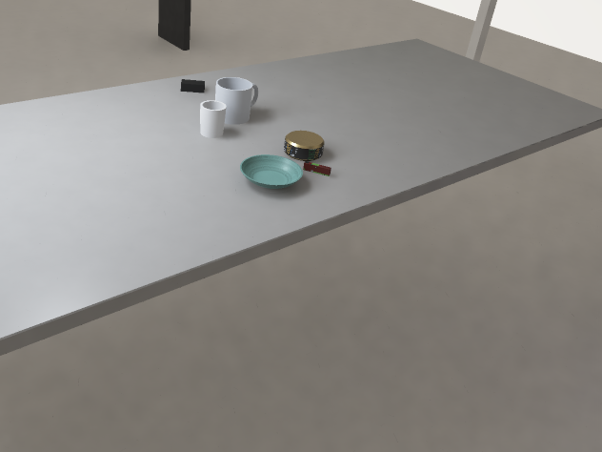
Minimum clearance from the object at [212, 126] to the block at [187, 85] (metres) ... 0.209
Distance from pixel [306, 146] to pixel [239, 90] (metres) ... 0.221
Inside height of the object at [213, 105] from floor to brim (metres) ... 0.058
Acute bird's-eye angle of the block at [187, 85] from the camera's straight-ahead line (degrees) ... 80
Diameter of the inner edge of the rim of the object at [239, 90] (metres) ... 0.078
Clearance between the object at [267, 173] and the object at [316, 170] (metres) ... 0.028
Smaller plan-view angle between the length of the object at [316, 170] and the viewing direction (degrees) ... 78
